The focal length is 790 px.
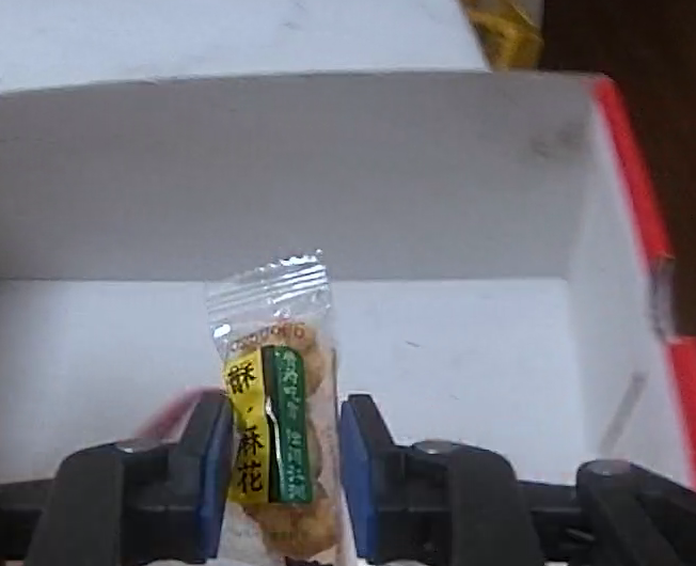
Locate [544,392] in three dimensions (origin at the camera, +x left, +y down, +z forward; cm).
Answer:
(-7.8, 4.4, 30.6)

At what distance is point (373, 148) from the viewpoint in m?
0.29

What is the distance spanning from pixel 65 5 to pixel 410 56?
0.877ft

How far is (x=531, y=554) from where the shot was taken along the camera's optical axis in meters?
0.07

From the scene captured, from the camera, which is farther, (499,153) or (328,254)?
(328,254)

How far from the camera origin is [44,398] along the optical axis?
315 mm

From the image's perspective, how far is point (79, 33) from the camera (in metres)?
0.51

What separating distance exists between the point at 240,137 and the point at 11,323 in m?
0.14

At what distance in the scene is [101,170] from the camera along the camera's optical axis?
30.6 centimetres

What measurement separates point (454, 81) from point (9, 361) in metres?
0.22

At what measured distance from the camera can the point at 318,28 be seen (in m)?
0.49

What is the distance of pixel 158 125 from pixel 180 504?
222mm

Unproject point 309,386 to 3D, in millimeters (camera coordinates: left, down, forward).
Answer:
(7, 19, 146)

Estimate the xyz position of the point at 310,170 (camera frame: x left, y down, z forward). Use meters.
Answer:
(0.015, -0.043, 0.305)

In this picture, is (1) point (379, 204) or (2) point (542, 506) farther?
(1) point (379, 204)

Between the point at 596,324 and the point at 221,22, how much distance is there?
0.34m

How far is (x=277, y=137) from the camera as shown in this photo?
294 mm

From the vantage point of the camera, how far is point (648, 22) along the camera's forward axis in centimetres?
184.1

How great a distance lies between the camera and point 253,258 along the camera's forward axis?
342mm

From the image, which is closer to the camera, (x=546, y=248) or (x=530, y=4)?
(x=546, y=248)

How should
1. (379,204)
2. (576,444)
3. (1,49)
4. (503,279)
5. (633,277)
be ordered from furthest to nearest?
(1,49), (503,279), (379,204), (576,444), (633,277)

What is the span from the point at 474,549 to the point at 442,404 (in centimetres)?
23.2

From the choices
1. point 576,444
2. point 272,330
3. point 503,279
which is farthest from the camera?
point 503,279
